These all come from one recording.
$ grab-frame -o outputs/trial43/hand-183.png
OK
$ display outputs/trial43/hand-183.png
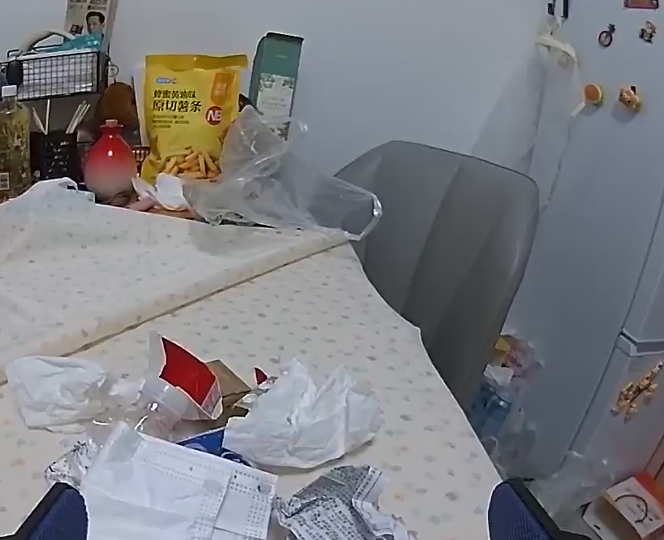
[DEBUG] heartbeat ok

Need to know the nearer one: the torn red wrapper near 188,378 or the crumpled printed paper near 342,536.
The crumpled printed paper.

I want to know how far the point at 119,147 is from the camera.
About 0.855 metres.

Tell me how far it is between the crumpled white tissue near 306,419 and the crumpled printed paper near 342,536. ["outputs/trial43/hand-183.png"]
About 0.095 metres.

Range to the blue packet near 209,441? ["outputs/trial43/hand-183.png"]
About 0.266 metres.

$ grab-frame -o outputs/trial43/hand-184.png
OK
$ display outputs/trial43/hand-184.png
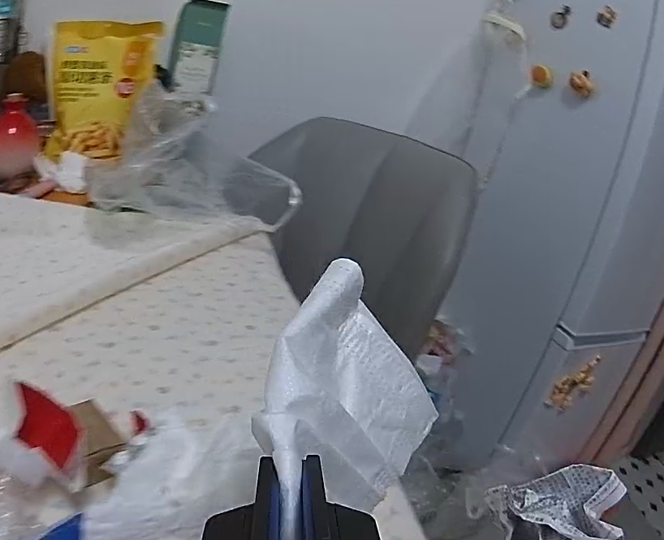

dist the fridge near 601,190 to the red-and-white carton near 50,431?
About 1.081 metres.

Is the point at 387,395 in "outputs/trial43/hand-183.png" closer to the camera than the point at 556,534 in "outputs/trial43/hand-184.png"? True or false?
False.

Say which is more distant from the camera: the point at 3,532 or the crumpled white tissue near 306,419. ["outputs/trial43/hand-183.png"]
The crumpled white tissue near 306,419.

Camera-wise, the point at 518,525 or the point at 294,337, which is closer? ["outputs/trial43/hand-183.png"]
The point at 518,525.

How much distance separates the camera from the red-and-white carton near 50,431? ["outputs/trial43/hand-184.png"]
About 0.230 metres.

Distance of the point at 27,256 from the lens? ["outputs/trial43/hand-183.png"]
About 0.551 metres.

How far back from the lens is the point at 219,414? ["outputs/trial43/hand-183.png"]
About 0.296 metres.

